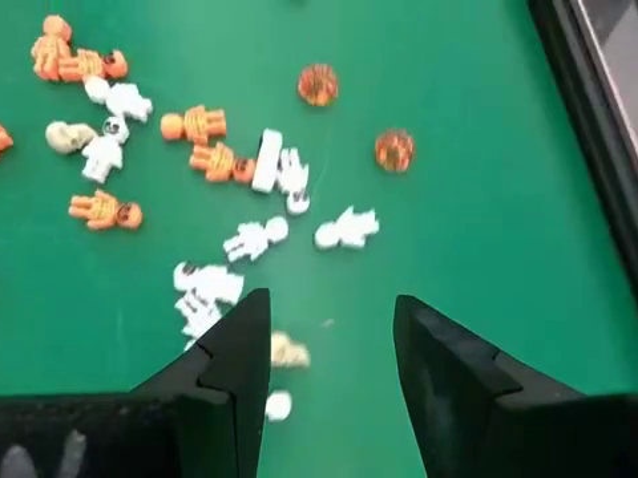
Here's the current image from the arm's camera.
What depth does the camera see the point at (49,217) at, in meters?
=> 0.218 meters.
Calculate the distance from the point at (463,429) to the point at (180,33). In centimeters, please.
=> 26.0 centimeters.
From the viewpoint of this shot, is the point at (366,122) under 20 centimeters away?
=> No.
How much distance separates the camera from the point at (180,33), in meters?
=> 0.251 meters.
